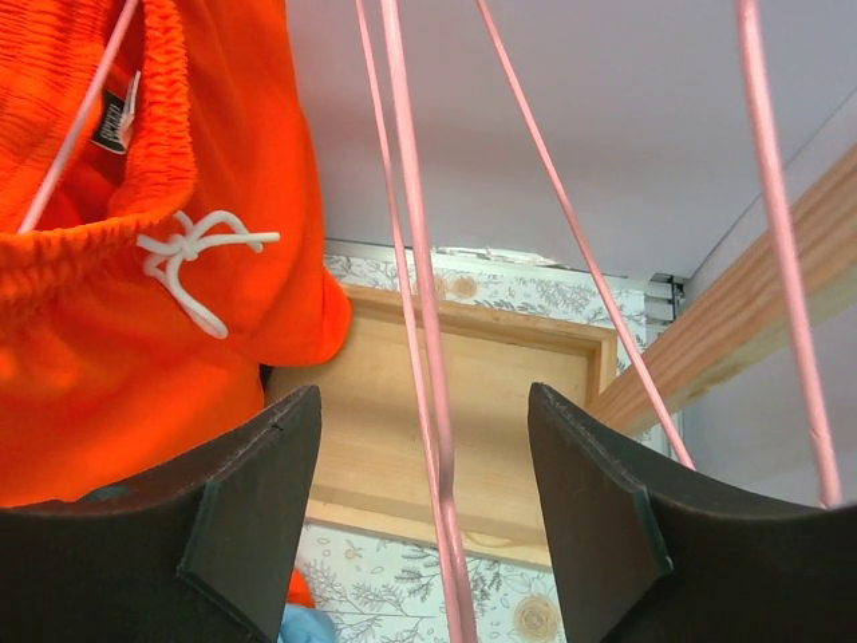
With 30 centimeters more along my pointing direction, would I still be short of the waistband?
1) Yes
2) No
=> 2
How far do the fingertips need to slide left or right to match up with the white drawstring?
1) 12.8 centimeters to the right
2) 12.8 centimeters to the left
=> 2
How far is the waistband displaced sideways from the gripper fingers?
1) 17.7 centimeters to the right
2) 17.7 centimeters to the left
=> 2
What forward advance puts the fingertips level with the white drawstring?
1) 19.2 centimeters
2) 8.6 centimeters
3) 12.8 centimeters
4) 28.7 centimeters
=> 3
